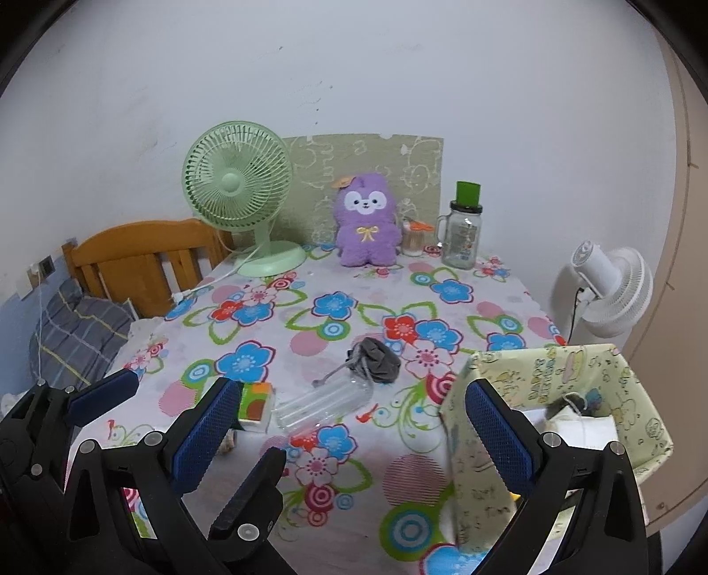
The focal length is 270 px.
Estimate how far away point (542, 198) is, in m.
0.585
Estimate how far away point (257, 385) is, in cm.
27.9
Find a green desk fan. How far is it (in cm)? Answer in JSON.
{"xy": [237, 174], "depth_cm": 40.2}
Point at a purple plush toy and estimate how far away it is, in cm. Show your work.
Position in the image: (365, 206)
Opposite edges: (337, 222), (395, 218)
Size in the image = sqrt((395 - 337)^2 + (222 - 218)^2) = 58 px
True size: about 12.7 cm
Depth = focal length * true size / size in the image = 270 * 12.7 / 58 = 59.1 cm
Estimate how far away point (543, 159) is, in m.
0.525
